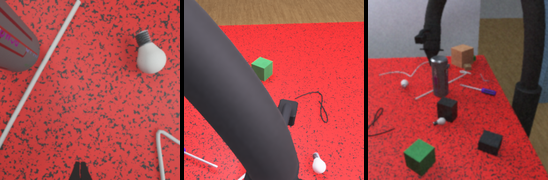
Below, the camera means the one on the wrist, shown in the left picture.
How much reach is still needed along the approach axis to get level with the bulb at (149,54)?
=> 2.2 in
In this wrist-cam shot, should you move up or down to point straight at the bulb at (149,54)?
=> up
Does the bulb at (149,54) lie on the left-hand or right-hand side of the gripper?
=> right
